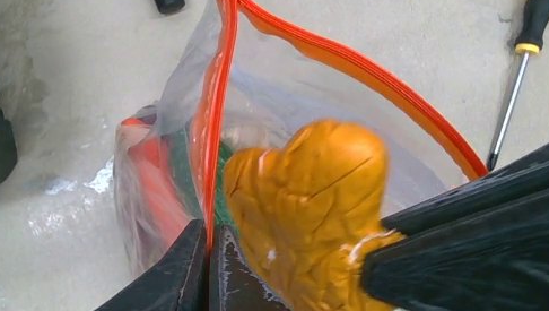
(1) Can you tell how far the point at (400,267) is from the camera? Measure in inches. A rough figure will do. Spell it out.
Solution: five inches
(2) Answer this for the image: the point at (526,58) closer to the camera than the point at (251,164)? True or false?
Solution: false
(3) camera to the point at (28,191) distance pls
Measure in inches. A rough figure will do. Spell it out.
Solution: fourteen inches
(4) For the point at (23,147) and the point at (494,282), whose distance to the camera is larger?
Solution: the point at (23,147)
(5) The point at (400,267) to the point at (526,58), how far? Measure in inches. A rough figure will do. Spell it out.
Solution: thirteen inches
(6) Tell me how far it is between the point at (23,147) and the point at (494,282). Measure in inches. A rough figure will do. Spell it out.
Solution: thirteen inches
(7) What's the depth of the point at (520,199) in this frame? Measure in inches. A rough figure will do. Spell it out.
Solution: five inches
